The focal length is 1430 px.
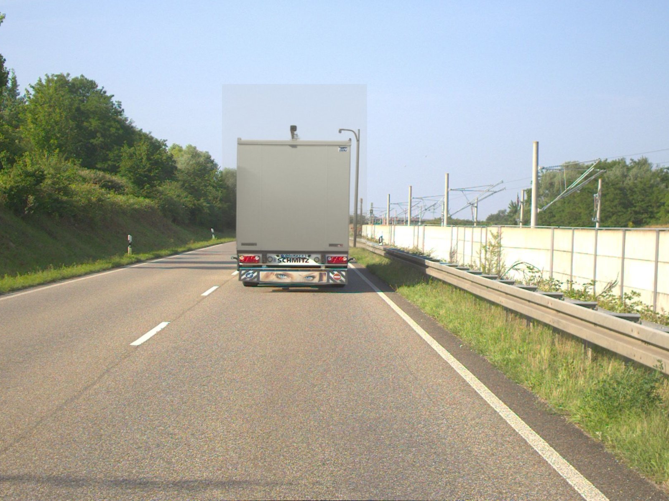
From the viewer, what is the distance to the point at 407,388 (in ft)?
42.6

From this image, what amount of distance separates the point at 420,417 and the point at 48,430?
9.39 ft

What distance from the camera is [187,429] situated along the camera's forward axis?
1038 cm

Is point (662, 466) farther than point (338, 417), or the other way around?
point (338, 417)

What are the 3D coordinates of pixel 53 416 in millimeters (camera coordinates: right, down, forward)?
(-2148, 1261, 10934)

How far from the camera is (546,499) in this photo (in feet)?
25.7

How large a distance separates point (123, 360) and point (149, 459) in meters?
6.19

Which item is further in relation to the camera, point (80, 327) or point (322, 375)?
point (80, 327)

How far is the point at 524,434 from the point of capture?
10315mm

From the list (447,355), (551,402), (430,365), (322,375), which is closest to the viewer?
(551,402)

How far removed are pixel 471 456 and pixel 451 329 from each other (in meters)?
10.7

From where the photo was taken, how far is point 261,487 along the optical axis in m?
8.16

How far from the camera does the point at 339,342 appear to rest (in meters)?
17.7

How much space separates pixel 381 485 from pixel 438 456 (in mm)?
1201

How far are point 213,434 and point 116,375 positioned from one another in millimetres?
3815

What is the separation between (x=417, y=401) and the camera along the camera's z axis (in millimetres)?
12090

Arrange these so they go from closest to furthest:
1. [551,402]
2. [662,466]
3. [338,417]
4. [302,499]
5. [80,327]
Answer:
1. [302,499]
2. [662,466]
3. [338,417]
4. [551,402]
5. [80,327]

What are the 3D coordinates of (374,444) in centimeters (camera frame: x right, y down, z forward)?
(27, 130, 964)

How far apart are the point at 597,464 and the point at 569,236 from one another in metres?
57.8

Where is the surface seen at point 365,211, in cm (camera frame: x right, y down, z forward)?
(64, -79, 2967)

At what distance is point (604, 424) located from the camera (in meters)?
10.2

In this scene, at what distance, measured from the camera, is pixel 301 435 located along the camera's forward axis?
10145 millimetres

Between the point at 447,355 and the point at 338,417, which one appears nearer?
the point at 338,417
